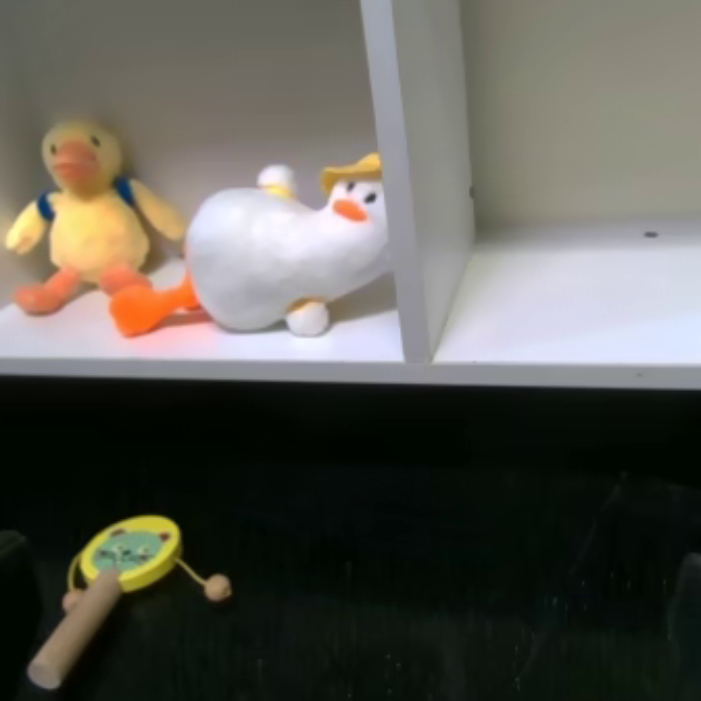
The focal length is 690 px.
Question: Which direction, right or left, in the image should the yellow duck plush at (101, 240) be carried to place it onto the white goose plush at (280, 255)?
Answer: Right.

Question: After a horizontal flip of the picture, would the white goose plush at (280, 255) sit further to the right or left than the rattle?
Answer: Left.

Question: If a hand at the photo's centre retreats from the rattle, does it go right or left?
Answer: Right.

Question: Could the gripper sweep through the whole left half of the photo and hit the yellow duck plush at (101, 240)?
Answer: Yes.

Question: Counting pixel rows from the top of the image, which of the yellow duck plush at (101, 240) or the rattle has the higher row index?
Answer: The rattle.

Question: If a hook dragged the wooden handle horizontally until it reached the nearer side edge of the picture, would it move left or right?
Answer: Left.

